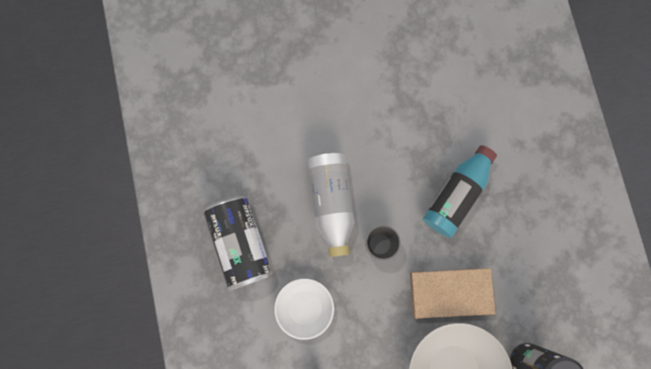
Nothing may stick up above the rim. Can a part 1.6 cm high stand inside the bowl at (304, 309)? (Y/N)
Y.
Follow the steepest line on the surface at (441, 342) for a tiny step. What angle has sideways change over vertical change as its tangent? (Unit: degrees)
49°.
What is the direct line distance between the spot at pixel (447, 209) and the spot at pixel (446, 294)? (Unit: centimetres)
12.2 cm.
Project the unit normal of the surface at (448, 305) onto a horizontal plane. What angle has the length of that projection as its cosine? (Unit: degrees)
90°.
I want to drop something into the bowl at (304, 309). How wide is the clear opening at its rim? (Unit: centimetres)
8.0 cm.
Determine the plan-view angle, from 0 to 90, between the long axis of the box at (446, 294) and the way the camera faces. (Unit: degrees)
89°.
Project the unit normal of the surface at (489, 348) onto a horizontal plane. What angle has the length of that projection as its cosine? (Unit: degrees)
41°.
